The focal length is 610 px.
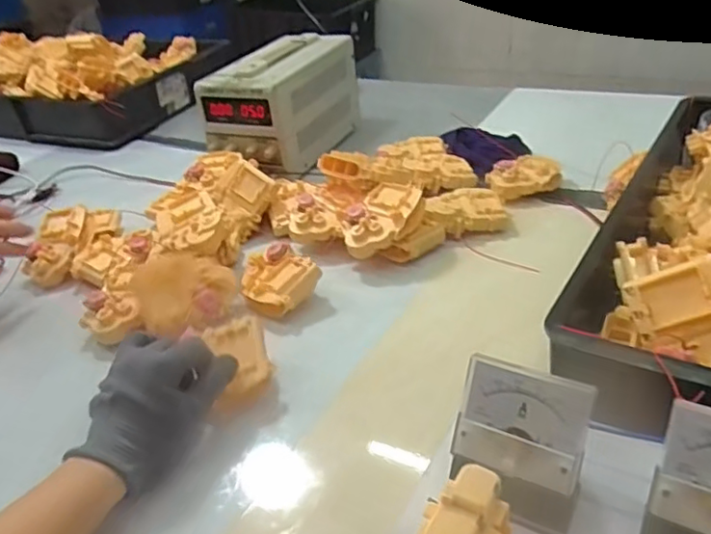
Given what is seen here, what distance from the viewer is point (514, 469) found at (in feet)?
1.029

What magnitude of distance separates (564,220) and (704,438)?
0.453 meters

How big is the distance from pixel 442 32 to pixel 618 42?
27.04 inches

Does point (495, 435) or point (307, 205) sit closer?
point (495, 435)

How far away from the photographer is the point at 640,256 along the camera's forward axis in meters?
0.474

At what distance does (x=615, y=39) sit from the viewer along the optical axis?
2.253m

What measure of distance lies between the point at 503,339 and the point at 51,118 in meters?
0.900

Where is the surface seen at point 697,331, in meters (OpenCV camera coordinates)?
(0.219, 0.041, 0.390)

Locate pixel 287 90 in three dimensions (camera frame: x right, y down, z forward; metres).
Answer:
(-0.092, -0.239, 0.825)

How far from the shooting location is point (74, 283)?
700mm

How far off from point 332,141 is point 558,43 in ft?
5.623

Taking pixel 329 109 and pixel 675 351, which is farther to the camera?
pixel 329 109

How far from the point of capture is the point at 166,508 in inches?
17.43

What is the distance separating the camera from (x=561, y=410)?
1.006 ft

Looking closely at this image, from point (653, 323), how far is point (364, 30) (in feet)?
7.651

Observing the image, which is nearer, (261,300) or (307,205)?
(261,300)

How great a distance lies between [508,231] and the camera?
28.13 inches

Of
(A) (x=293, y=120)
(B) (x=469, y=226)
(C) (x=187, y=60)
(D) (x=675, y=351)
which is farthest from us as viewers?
(C) (x=187, y=60)

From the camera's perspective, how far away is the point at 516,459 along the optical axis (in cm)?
31.5

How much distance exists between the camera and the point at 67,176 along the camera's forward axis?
0.962 meters

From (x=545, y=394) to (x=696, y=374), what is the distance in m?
0.112

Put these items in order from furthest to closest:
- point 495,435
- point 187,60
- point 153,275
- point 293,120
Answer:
point 187,60, point 293,120, point 153,275, point 495,435

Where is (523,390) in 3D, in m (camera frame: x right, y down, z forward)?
(0.087, 0.064, 0.316)
